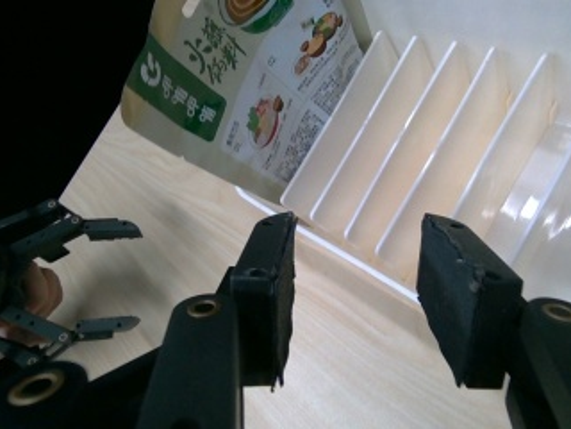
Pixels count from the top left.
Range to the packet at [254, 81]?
191 millimetres
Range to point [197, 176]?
389 millimetres
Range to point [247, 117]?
194 millimetres
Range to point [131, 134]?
483 millimetres
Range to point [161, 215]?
400 millimetres
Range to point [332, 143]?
234 millimetres
